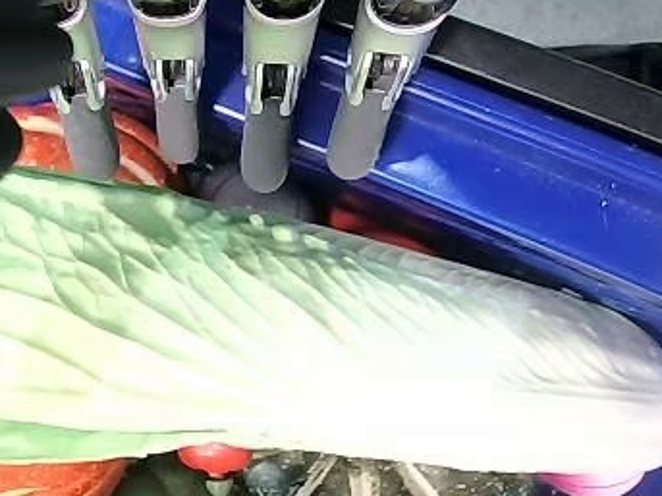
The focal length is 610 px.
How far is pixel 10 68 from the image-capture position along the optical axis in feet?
0.17

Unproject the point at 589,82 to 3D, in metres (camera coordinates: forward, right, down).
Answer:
(0.181, 0.066, -0.043)

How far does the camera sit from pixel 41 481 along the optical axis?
21.2 cm

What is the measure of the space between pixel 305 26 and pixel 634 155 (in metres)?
0.10

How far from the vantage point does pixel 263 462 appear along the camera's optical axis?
0.31 m

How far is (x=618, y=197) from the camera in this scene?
18.9 centimetres

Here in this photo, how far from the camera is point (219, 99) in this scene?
0.17 m

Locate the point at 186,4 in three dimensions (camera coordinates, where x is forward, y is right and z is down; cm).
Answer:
(12.0, -2.9, -4.7)

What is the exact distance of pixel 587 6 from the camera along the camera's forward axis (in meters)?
0.60

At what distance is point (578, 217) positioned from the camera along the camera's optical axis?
0.19 m

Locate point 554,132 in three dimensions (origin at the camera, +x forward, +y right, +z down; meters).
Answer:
(0.182, 0.058, -0.030)

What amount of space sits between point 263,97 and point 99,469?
170mm

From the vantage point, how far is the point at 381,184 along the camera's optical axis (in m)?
0.19

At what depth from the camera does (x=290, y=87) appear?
5.74 inches
